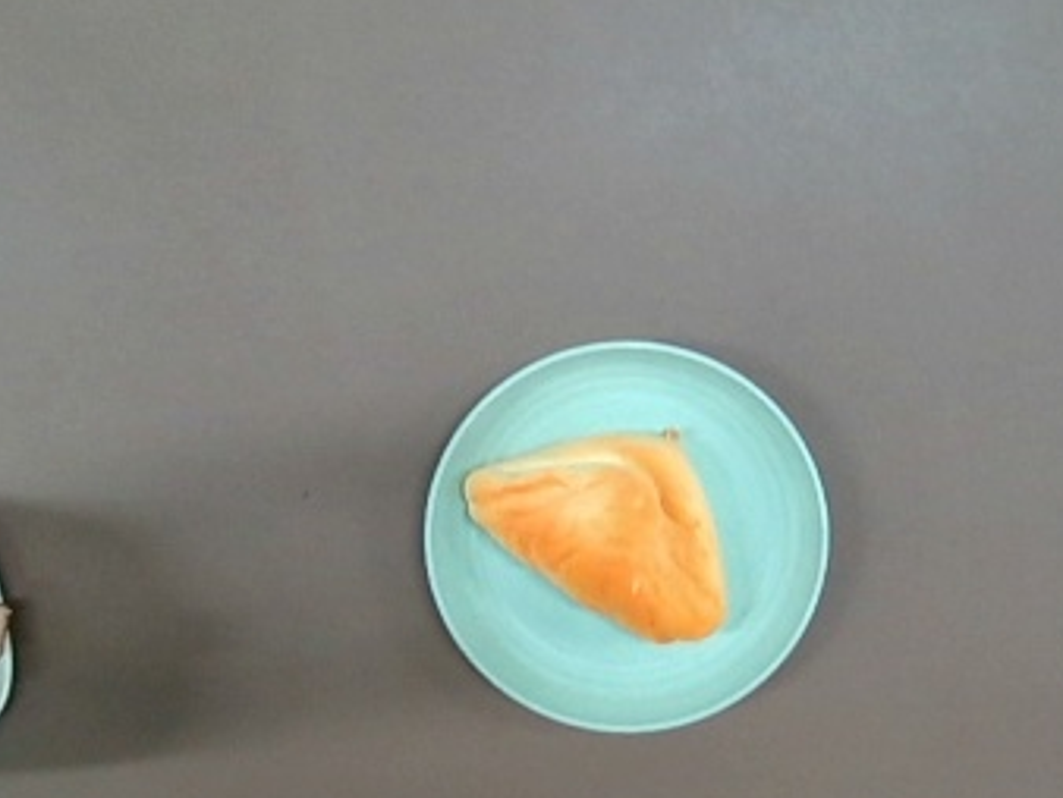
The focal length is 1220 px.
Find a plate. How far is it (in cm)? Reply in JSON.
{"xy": [573, 664], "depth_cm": 63.3}
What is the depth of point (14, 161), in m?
0.58
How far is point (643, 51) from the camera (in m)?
0.57
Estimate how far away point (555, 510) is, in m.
0.58
